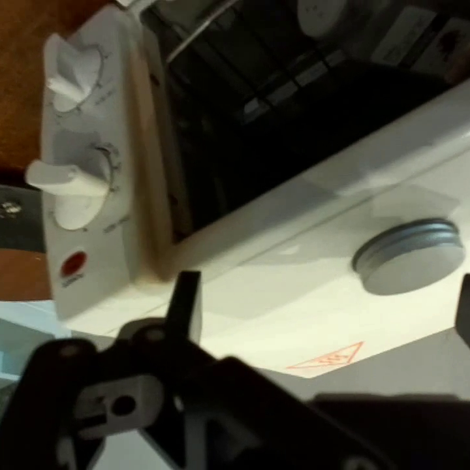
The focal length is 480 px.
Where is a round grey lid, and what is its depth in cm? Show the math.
Location: (413, 268)
Opposite edges: (356, 274), (461, 239)
Size in pixels = √((461 - 356)² + (274 - 239)²) = 111 px
True size ≈ 4.1 cm
Depth = focal length × true size / size in pixels = 480 × 4.1 / 111 = 17.7 cm
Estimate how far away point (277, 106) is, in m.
0.32
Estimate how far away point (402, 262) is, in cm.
17.9
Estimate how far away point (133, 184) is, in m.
0.20
